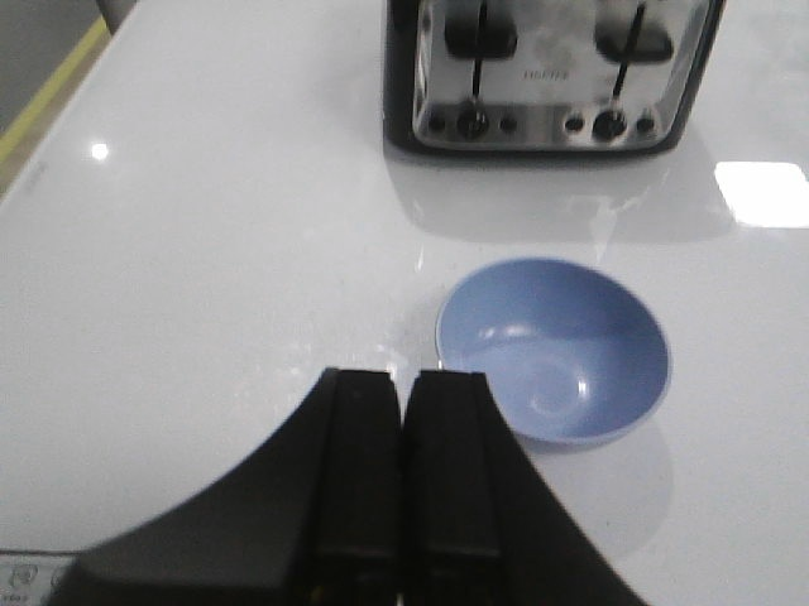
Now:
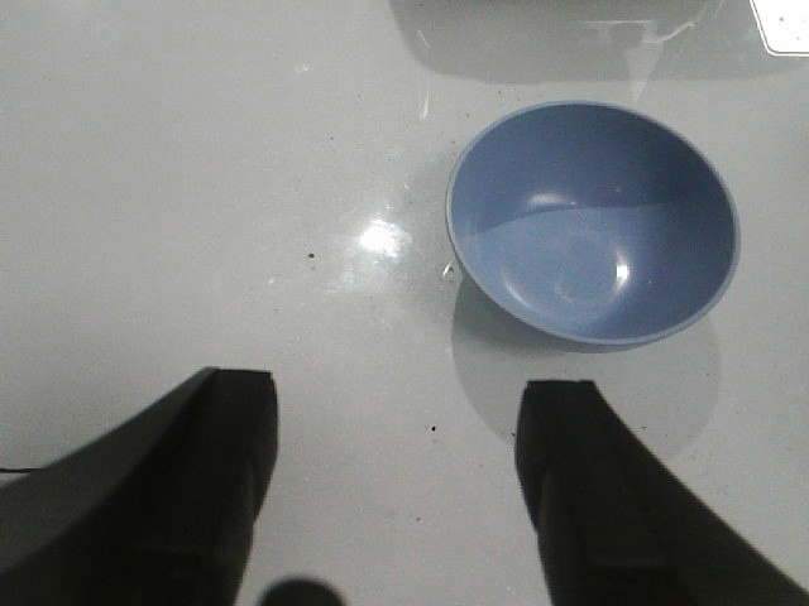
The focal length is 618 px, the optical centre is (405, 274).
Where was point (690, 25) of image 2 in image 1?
[633, 202]
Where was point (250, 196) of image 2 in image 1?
[274, 327]
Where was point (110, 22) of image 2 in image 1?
[168, 192]
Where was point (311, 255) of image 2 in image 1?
hidden
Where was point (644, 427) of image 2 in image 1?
[607, 525]
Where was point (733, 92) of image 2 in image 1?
[670, 252]
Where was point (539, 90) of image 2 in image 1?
[512, 248]
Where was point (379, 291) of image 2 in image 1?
hidden
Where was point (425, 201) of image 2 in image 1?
[419, 333]
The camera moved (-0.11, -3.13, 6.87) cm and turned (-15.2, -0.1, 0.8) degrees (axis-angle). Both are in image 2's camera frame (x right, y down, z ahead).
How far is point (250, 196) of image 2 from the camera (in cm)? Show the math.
Same point in image 1: (274, 327)
Lens distortion: small
Corrected for the turn = (274, 327) rotated by (15.2, 0.1, -0.8) degrees = (273, 164)
Shift in y = 164 − 196 = -32 px
Pixels from centre = 164 − 274 = -110 px
Depth = (focal length × move down − pixels from centre × move ahead) ÷ shift = (618 × (-3.13) − (-110) × 6.87) ÷ (-32) = (-1934.34 − (-755.7)) ÷ (-32) = -1178.64 ÷ (-32) = 36.8 cm
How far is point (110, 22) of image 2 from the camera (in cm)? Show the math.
Same point in image 1: (168, 192)
Lens distortion: small
Corrected for the turn = (168, 192) rotated by (15.2, 0.1, -0.8) degrees = (149, 19)
Shift in x = 149 − 110 = 39 px
Pixels from centre = 149 − 405 = -256 px
Depth = (focal length × move right − pixels from centre × move ahead) ÷ shift = (618 × (-0.11) − (-256) × 6.87) ÷ 39 = (-67.98 − (-1758.72)) ÷ 39 = 1690.74 ÷ 39 = 43.4 cm
